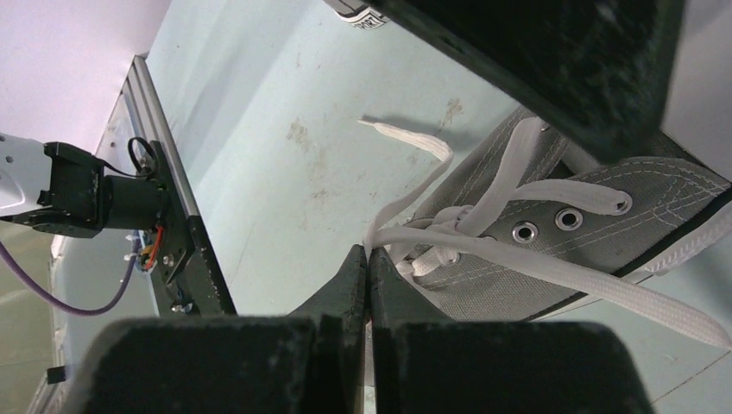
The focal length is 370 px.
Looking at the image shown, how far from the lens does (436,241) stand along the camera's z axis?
14.6cm

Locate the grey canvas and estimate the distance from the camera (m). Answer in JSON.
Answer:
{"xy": [596, 226], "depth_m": 0.138}

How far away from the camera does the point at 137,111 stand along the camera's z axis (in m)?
0.576

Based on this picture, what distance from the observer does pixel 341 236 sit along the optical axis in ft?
0.907

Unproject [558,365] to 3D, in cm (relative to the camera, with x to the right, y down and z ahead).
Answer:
(1.6, 1.3, 3.1)

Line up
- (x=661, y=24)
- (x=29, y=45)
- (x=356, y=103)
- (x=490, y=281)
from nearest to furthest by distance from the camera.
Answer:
(x=661, y=24)
(x=490, y=281)
(x=356, y=103)
(x=29, y=45)

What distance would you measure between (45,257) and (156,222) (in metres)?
0.654

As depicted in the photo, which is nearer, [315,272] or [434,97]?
[434,97]

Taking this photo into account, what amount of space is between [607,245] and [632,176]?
2.7cm

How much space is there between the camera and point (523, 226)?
0.146m

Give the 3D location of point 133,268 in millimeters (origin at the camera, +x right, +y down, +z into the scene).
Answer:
(-332, 86, 519)

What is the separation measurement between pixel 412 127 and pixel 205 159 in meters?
0.281

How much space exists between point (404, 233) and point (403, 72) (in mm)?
147

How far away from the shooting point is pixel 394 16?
0.211 feet

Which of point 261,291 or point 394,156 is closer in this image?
point 394,156

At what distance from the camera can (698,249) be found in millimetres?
138

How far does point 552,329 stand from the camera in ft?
0.108

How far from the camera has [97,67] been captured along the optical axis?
60.0cm
